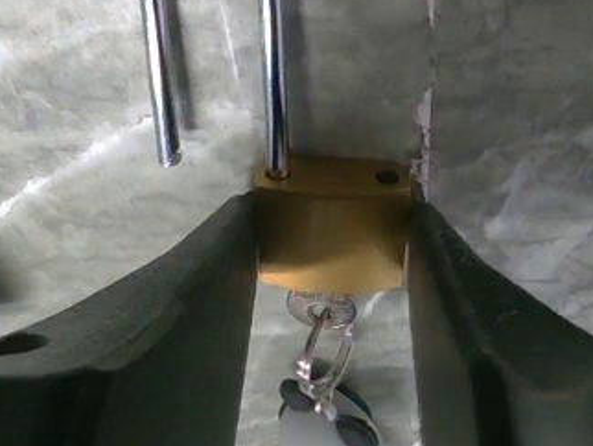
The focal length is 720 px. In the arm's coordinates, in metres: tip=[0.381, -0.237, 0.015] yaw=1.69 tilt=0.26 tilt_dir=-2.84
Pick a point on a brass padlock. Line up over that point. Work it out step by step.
Brass padlock: at (332, 214)
Spot straight below the gripper: (335, 213)
Gap right in the image ~ 0.000 m
Gap up in the image ~ 0.009 m
Image right, in the arm's axes = (cos(yaw), sin(yaw)) = (cos(1.69), sin(1.69)) = (-0.119, 0.993)
Image up, in the arm's axes = (-sin(yaw), cos(yaw)) = (-0.993, -0.119)
Move = gap right * image right + gap up * image up = 0.000 * (-0.119, 0.993) + 0.009 * (-0.993, -0.119) = (-0.009, -0.001) m
New position = tip + move = (0.381, -0.237) + (-0.009, -0.001) = (0.372, -0.238) m
Length of the move = sqrt((-0.009)**2 + (-0.001)**2) = 0.009 m
Lined up before the move (within 0.02 m)? 0.009 < 0.02, so yes
